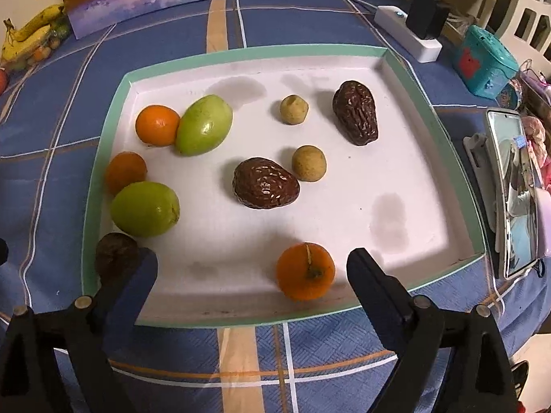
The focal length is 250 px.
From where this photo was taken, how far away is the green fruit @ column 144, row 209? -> 14.7 cm
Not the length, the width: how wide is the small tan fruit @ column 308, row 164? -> 2.4 cm
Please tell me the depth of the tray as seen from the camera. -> 17.1 cm
